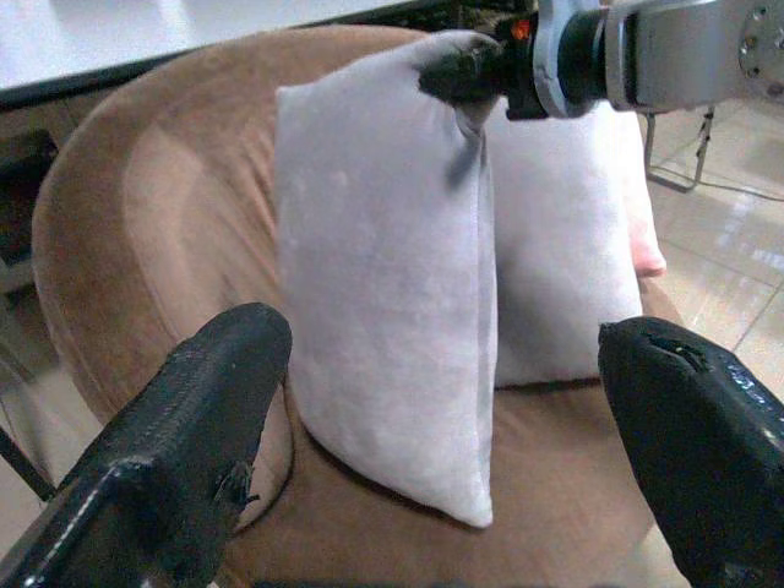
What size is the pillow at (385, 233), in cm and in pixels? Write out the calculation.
Actual size ~ 39.1 cm
Edge pixels: (382, 53), (391, 488)
Size in pixels = sqrt((391 - 382)**2 + (488 - 53)**2) = 435 px
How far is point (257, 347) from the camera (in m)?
0.085
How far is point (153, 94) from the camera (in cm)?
57.6
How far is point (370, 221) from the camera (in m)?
0.408
